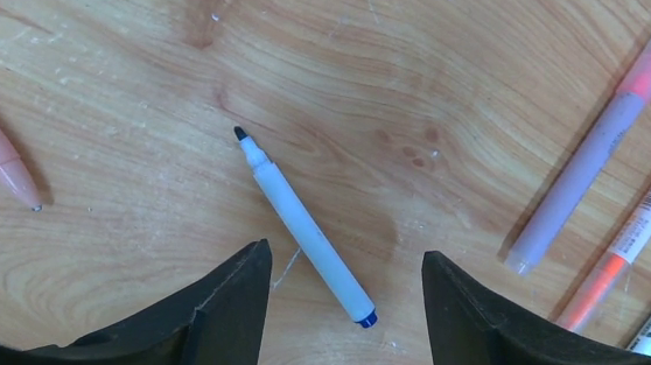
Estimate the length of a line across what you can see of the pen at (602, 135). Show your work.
Real span ≈ 1.1 cm
Endpoints: (592, 129), (616, 145)
Span in pixels = sqrt((616 - 592)^2 + (145 - 129)^2) = 29 px
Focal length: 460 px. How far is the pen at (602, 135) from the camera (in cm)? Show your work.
Depth = focal length * real span / span in pixels = 460 * 1.1 / 29 = 17.4 cm
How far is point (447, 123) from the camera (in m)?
0.17
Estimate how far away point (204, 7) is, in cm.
15.5
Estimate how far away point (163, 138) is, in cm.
15.9
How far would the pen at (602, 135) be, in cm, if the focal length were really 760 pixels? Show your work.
Depth = focal length * real span / span in pixels = 760 * 1.1 / 29 = 28.8 cm
